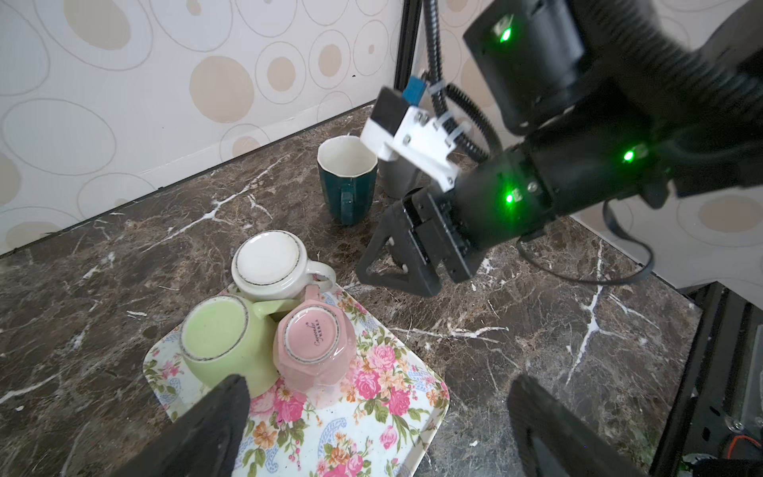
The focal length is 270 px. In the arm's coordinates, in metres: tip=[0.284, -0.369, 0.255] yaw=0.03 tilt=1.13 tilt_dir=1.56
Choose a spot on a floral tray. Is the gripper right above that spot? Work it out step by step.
Floral tray: at (366, 436)
Spot straight below the gripper: (361, 435)
Gap right in the image ≈ 0.006 m
Gap up in the image ≈ 0.000 m
Image right, in the arm's axes = (cos(yaw), sin(yaw)) = (cos(0.03), sin(0.03)) = (1.000, 0.030)
Image up, in the arm's axes = (-sin(yaw), cos(yaw)) = (-0.030, 1.000)
Move = gap right * image right + gap up * image up = 0.006 * (1.000, 0.030) + 0.000 * (-0.030, 1.000) = (0.006, 0.000) m
Target = tip + move = (0.284, -0.369) + (0.006, 0.000) = (0.290, -0.369) m
Distance to move = sqrt(0.006^2 + 0.000^2) = 0.006 m
Lined up (within 0.02 m)? 0.006 < 0.02, so yes
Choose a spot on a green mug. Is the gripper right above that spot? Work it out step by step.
Green mug: at (229, 326)
Spot straight below the gripper: (361, 435)
Gap right in the image ≈ -0.122 m
Gap up in the image ≈ 0.069 m
Image right, in the arm's axes = (cos(yaw), sin(yaw)) = (cos(0.03), sin(0.03)) = (1.000, 0.030)
Image up, in the arm's axes = (-sin(yaw), cos(yaw)) = (-0.030, 1.000)
Move = gap right * image right + gap up * image up = -0.122 * (1.000, 0.030) + 0.069 * (-0.030, 1.000) = (-0.124, 0.065) m
Target = tip + move = (0.284, -0.369) + (-0.124, 0.065) = (0.160, -0.304) m
Distance to move = sqrt((-0.124)^2 + 0.065^2) = 0.140 m
Lined up (within 0.02 m)? 0.140 >= 0.02, so no
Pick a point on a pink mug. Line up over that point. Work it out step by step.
Pink mug: at (316, 345)
Spot straight below the gripper: (361, 435)
Gap right in the image ≈ -0.042 m
Gap up in the image ≈ 0.054 m
Image right, in the arm's axes = (cos(yaw), sin(yaw)) = (cos(0.03), sin(0.03)) = (1.000, 0.030)
Image up, in the arm's axes = (-sin(yaw), cos(yaw)) = (-0.030, 1.000)
Move = gap right * image right + gap up * image up = -0.042 * (1.000, 0.030) + 0.054 * (-0.030, 1.000) = (-0.044, 0.053) m
Target = tip + move = (0.284, -0.369) + (-0.044, 0.053) = (0.240, -0.316) m
Distance to move = sqrt((-0.044)^2 + 0.053^2) = 0.069 m
Lined up already (within 0.02 m)? 0.069 >= 0.02, so no
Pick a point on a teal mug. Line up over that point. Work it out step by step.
Teal mug: at (345, 158)
Spot straight below the gripper: (361, 435)
Gap right in the image ≈ -0.035 m
Gap up in the image ≈ 0.296 m
Image right, in the arm's axes = (cos(yaw), sin(yaw)) = (cos(0.03), sin(0.03)) = (1.000, 0.030)
Image up, in the arm's axes = (-sin(yaw), cos(yaw)) = (-0.030, 1.000)
Move = gap right * image right + gap up * image up = -0.035 * (1.000, 0.030) + 0.296 * (-0.030, 1.000) = (-0.044, 0.295) m
Target = tip + move = (0.284, -0.369) + (-0.044, 0.295) = (0.240, -0.074) m
Distance to move = sqrt((-0.044)^2 + 0.295^2) = 0.298 m
Lined up already (within 0.02 m)? 0.298 >= 0.02, so no
